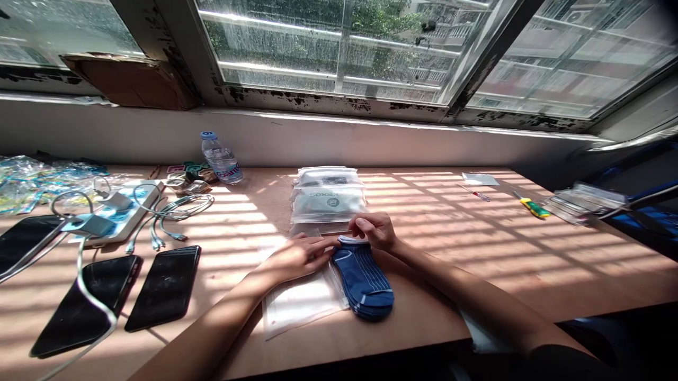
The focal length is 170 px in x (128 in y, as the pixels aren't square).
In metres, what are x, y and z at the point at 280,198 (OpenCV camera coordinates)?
(-0.173, 0.029, 0.497)

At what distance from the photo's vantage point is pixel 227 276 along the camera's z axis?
0.319m

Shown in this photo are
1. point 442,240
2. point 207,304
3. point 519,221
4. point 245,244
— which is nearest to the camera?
point 207,304

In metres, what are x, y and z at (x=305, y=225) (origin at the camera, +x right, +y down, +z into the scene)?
(-0.080, 0.112, 0.407)

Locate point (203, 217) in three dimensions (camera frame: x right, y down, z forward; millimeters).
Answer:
(-344, 89, 422)

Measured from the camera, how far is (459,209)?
0.523 m

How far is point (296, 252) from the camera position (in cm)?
30.7

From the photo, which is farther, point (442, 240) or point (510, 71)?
point (510, 71)

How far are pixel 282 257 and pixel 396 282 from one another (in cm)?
23.9

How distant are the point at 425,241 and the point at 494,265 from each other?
159 mm

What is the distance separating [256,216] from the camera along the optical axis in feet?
1.434

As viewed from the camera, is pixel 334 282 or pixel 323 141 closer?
pixel 334 282

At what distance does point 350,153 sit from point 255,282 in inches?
20.76

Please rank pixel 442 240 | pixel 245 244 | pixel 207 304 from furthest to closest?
1. pixel 442 240
2. pixel 245 244
3. pixel 207 304

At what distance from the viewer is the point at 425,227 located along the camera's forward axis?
45.2 cm

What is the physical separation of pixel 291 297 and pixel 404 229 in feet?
1.044

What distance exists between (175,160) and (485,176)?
1.132 metres

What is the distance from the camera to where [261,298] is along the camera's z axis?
0.874 ft

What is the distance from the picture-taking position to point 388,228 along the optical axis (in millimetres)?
307

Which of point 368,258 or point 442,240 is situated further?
point 442,240

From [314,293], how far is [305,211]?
0.686 ft

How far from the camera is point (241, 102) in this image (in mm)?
497

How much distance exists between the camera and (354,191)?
441 millimetres
